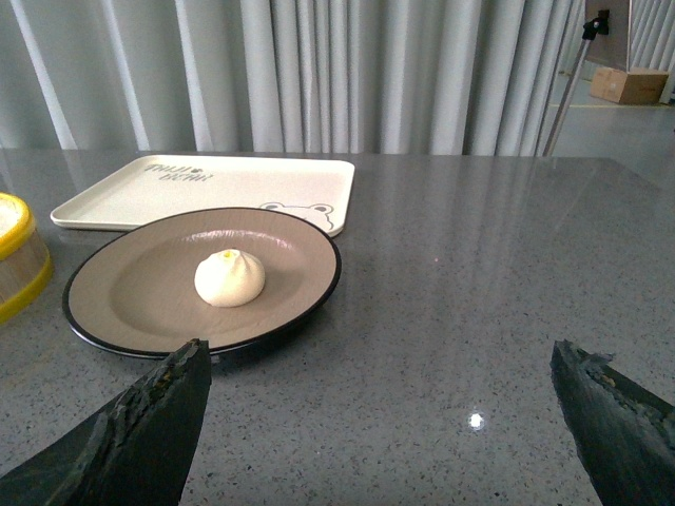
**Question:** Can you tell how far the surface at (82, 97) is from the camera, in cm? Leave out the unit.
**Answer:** 77.9

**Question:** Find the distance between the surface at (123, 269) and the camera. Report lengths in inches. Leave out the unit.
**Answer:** 14.5

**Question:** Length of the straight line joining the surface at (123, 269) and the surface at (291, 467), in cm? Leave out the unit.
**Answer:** 23.1

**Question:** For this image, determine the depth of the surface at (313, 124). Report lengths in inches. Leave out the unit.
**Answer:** 30.3

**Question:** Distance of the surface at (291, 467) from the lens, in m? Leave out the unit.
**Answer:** 0.247

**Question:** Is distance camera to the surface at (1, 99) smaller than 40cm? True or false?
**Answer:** False.

